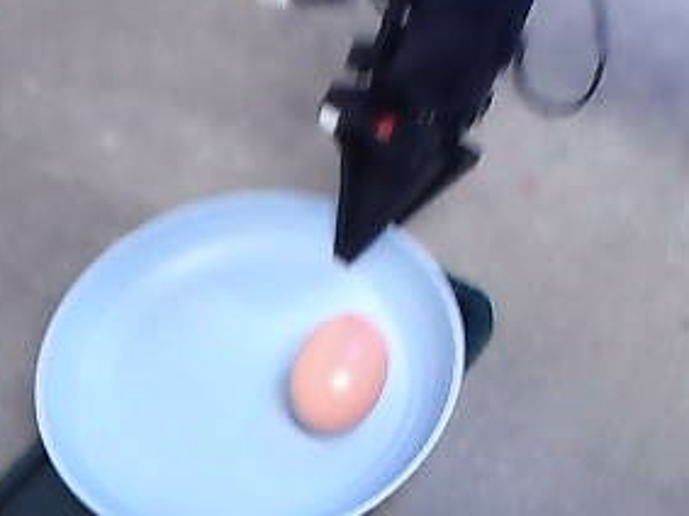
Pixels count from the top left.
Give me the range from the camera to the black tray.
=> 55 centimetres
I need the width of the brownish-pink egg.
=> 5 centimetres
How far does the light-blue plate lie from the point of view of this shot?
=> 59 centimetres
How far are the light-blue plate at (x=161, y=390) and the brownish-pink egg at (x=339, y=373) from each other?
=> 10 centimetres
